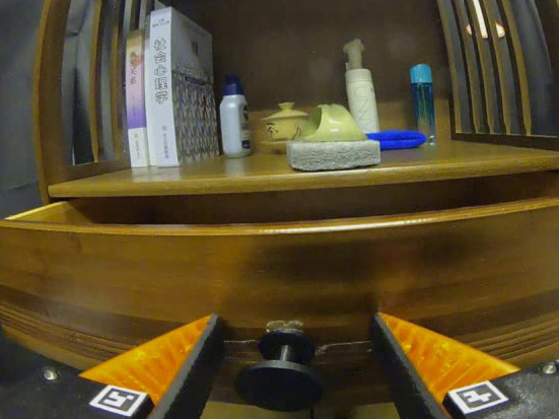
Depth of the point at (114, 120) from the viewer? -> 0.424 m.
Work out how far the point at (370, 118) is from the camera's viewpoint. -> 0.481 m.
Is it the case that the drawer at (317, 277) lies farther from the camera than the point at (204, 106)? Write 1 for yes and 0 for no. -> 0
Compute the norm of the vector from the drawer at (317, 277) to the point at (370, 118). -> 0.407 m.
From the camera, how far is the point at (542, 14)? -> 0.195 m.
